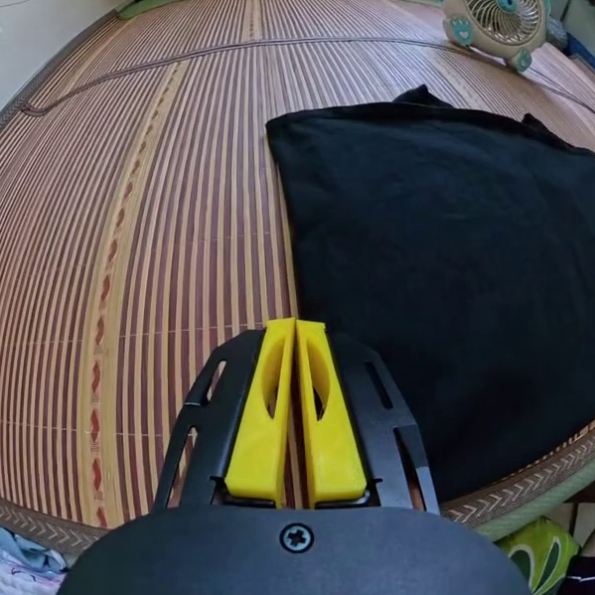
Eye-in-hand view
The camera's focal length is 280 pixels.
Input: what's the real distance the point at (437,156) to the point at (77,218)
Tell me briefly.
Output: Just about 18 inches.
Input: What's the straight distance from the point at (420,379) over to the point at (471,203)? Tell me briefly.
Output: roughly 8 inches
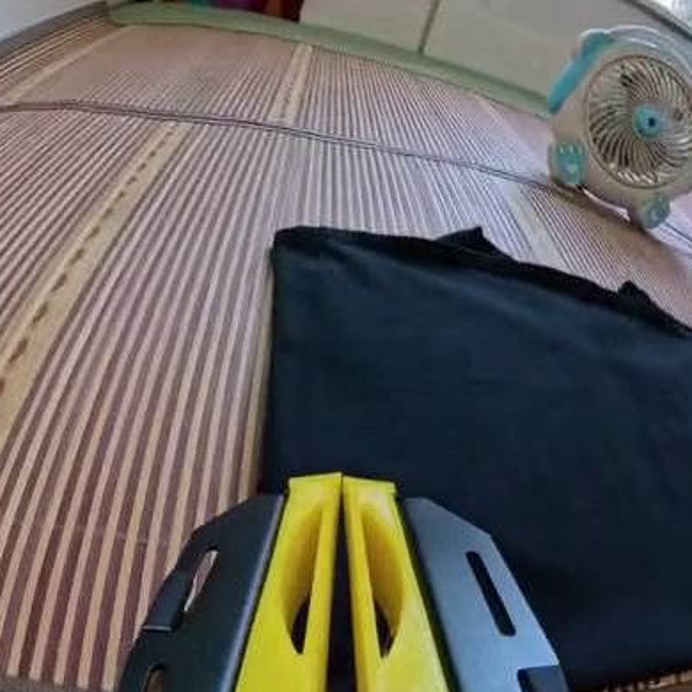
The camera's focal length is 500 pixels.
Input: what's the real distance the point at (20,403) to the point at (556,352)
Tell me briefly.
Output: Just about 18 inches.
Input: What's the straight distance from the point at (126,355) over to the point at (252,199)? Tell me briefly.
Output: roughly 12 inches
